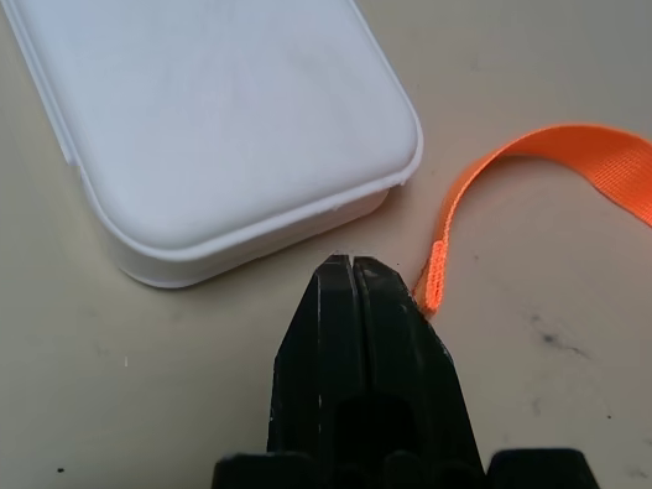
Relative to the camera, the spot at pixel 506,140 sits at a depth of 20 cm.
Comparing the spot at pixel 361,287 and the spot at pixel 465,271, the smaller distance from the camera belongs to the spot at pixel 361,287.
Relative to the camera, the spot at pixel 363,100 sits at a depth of 15 cm.
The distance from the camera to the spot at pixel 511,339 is 17 cm.
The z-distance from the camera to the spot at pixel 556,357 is 17 cm.
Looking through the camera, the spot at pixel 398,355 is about 9 cm away.
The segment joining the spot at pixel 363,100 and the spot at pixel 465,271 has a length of 7 cm.
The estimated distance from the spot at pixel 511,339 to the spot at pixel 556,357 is 2 cm.
